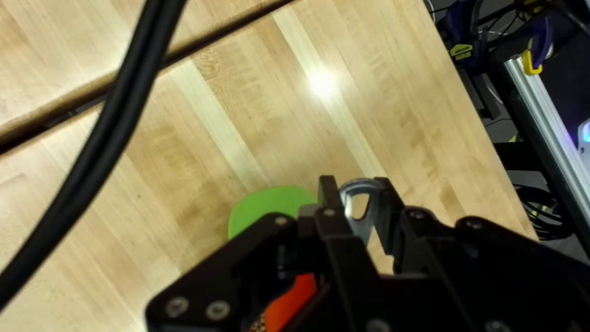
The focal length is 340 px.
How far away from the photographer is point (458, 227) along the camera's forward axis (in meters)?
0.123

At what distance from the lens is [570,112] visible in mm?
624

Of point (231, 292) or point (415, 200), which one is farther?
point (415, 200)

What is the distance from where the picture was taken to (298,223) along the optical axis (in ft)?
0.421

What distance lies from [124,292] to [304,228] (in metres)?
0.286

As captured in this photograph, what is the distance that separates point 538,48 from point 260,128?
47.6 centimetres

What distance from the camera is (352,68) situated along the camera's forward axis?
1.343ft

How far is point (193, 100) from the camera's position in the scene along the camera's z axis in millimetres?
350

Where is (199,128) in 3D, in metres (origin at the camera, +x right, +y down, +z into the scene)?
(-0.100, -0.039, 0.354)

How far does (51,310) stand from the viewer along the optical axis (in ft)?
1.032

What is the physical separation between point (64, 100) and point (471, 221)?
0.350 m

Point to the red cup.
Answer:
[292,302]

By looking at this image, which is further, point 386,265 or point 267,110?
point 386,265

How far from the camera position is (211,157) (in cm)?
35.9

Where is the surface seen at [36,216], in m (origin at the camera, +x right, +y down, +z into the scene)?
(-0.238, 0.046, 0.311)

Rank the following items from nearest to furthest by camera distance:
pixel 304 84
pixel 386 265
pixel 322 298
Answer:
pixel 322 298, pixel 304 84, pixel 386 265

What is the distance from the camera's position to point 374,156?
425mm

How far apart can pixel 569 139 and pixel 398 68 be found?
0.386 metres
